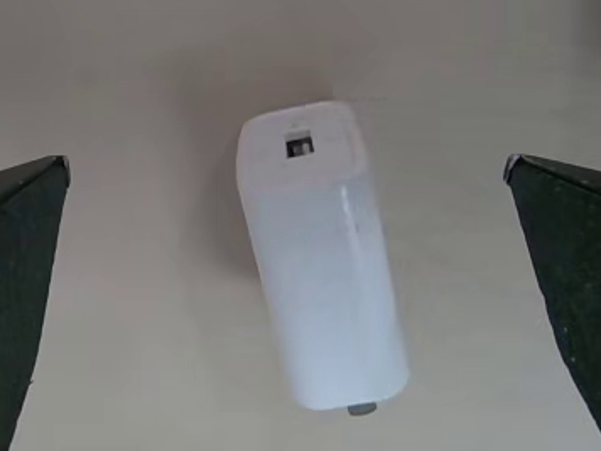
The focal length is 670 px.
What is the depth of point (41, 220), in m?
0.092
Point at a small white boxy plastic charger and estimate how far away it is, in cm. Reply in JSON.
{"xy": [301, 161], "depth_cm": 11.7}
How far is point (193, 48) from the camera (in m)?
0.137
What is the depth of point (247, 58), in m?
0.137
